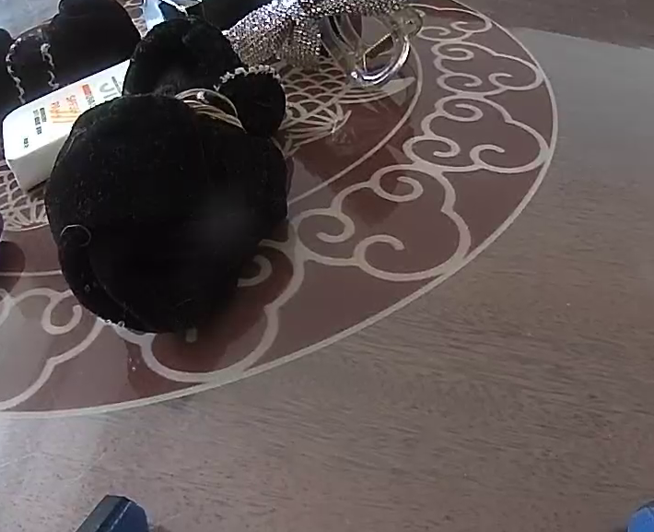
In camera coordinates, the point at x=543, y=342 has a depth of 13.5 centimetres.
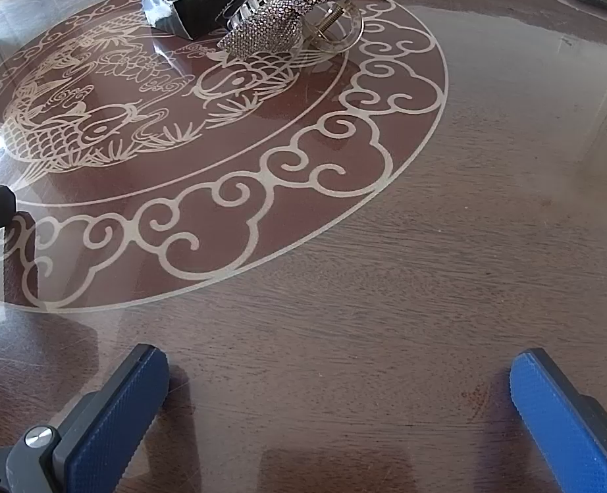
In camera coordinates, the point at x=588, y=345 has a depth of 10.9 centimetres.
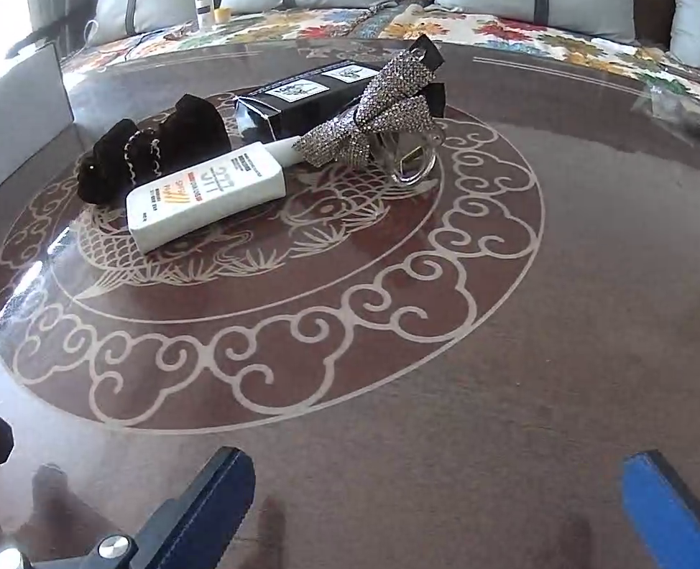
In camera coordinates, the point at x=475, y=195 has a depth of 22.7 centimetres.
